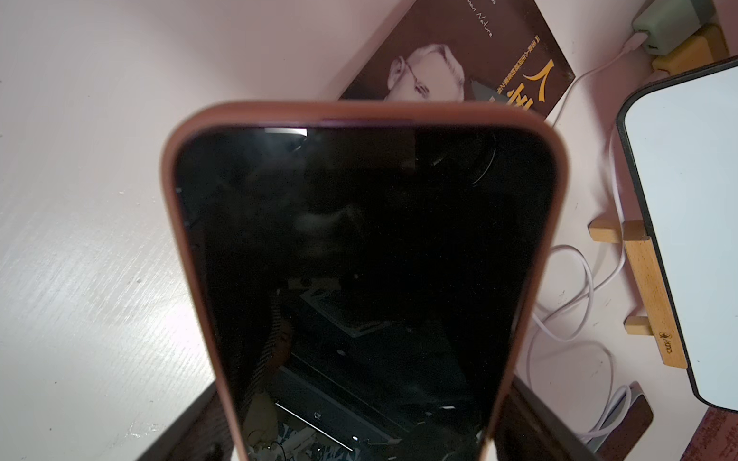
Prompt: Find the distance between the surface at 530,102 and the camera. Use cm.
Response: Approximately 26.5 cm.

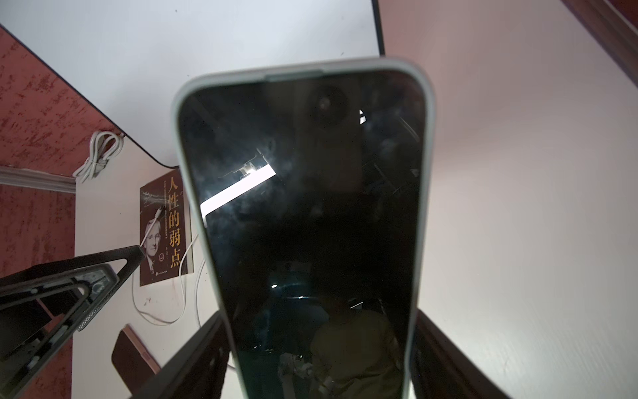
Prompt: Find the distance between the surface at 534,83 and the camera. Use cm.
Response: Approximately 26.3 cm.

